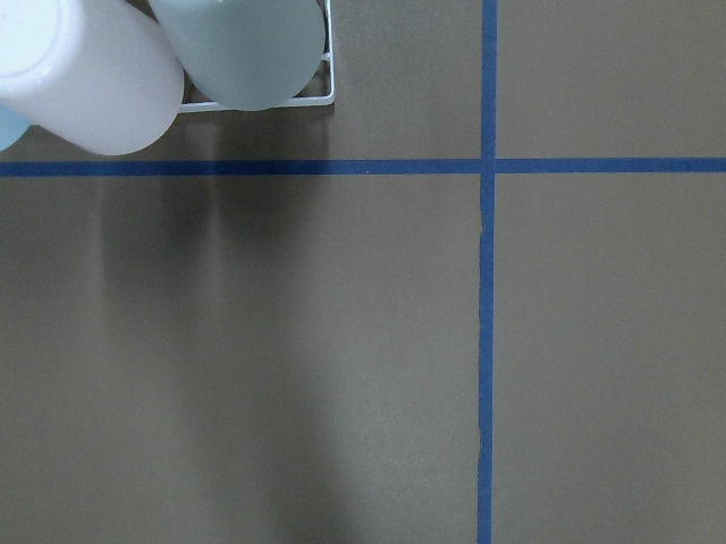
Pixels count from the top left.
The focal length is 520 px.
> Camera distance of the surface at x=16, y=359?
Around 0.357 m.
> camera to the surface at x=270, y=426 distance pls
Roughly 0.363 m from the viewpoint.
> What's the distance to the surface at x=321, y=240 from the camera position?
About 0.355 m from the camera.
> I'd like to know the distance between the surface at x=205, y=376 and the surface at x=321, y=240.
About 0.123 m.
> is the camera less than 0.1 m away from the surface at x=205, y=376
Nope
